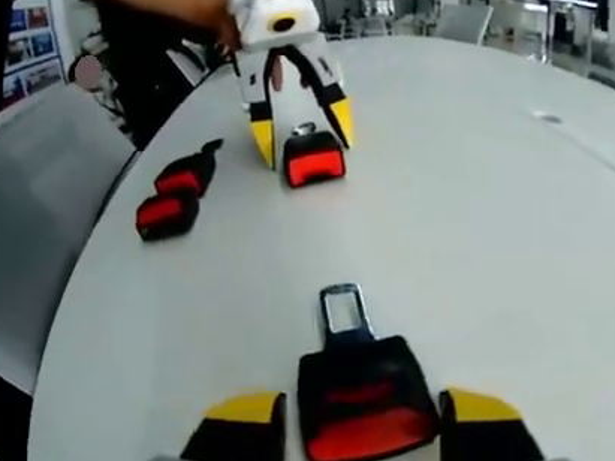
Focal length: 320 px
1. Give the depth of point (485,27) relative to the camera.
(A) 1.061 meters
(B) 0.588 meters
A
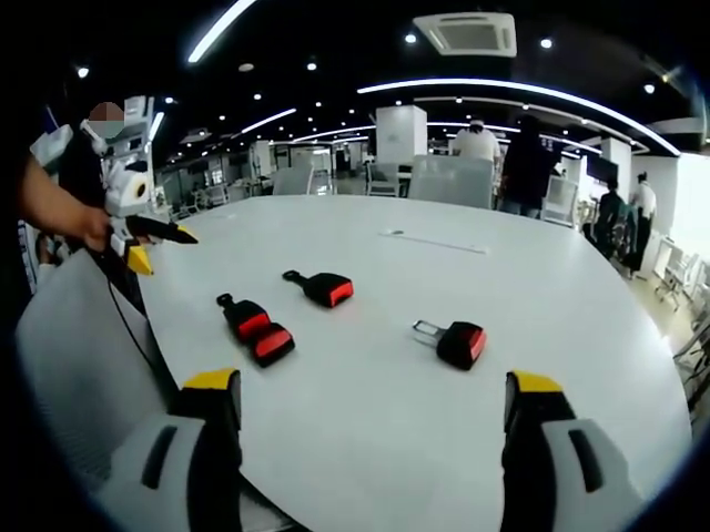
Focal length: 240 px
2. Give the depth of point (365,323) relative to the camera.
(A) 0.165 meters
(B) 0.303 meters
B
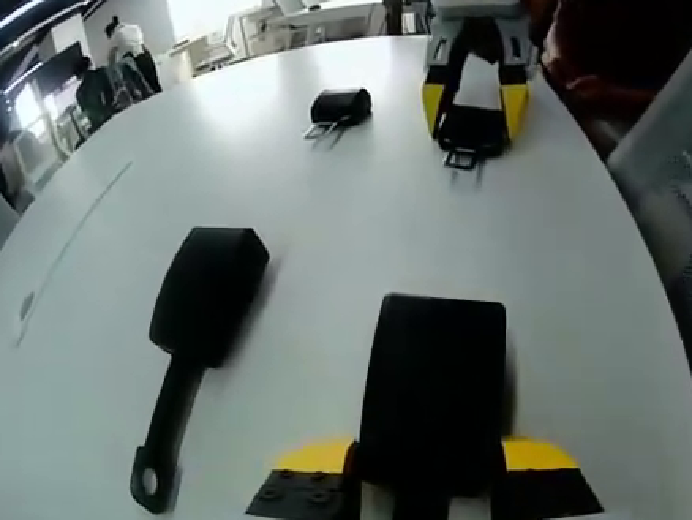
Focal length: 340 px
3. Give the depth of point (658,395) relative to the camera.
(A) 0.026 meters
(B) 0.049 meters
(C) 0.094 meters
C
